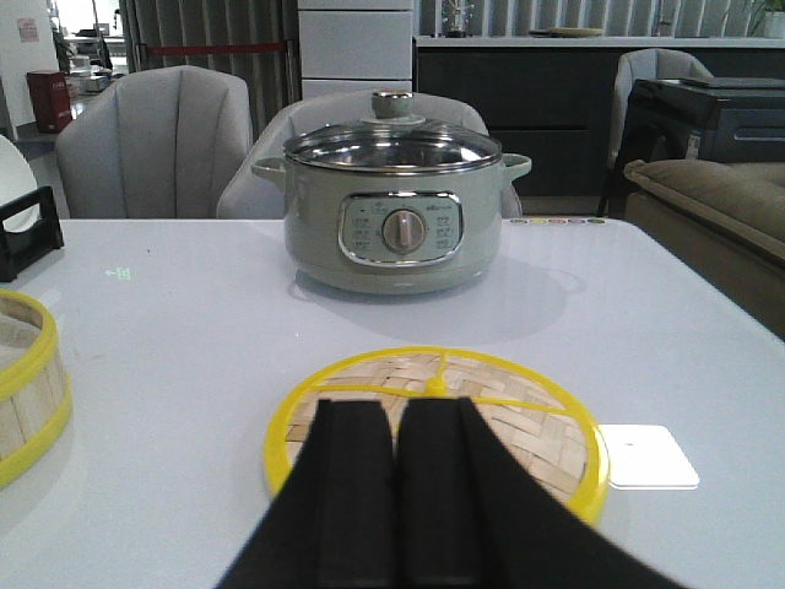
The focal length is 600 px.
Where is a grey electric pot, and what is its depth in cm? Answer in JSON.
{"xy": [394, 193], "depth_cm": 56.0}
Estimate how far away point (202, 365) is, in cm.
50.7
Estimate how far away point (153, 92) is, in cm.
144.5
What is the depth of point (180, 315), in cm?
59.1
